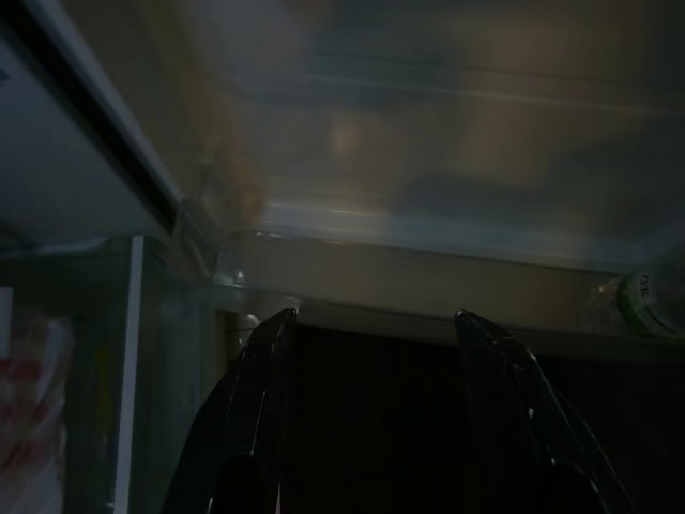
Please tell me the depth of pixel (x=47, y=451) as seen from the camera. I need it in millimeters.
Around 295 millimetres.

I want to know how far pixel (x=334, y=223) is from the camera. I need it in millimeters.
374 millimetres from the camera.

I'd like the distance from the camera to pixel (x=57, y=351). I need it in millimeters.
321 millimetres.

Find the distance between pixel (x=14, y=354) and pixel (x=70, y=335). I need it in millimeters.
It's about 48 millimetres.

Does pixel (x=277, y=192) or pixel (x=28, y=344) sit farther from the camera?
Pixel (x=277, y=192) is further away.

Determine whether pixel (x=14, y=354) is positioned farther from the camera than pixel (x=70, y=335).
no

Determine the distance from pixel (x=277, y=192) to pixel (x=334, y=223). I need it in millimeters.
Just about 57 millimetres.

Find the distance between pixel (x=57, y=351) and pixel (x=28, y=344). I need it in millimeters.
approx 25 millimetres

